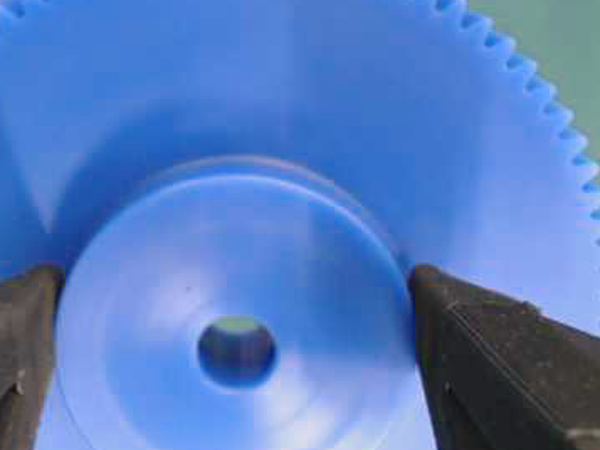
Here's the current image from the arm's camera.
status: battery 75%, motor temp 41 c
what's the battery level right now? the battery is at 75%.
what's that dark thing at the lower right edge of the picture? it looks like one of the gripper's fingers.
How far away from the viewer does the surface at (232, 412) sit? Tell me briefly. 161 mm, roughly.
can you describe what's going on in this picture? it's a close-up of a blue plastic gear with a raised round hub in the middle. two dark gripper fingers sit on either side of the hub, and a bit of greenish surface shows in the top right corner.
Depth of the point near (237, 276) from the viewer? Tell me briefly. About 155 mm.
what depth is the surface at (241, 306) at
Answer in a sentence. Its depth is about 157 mm.
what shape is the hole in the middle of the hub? round
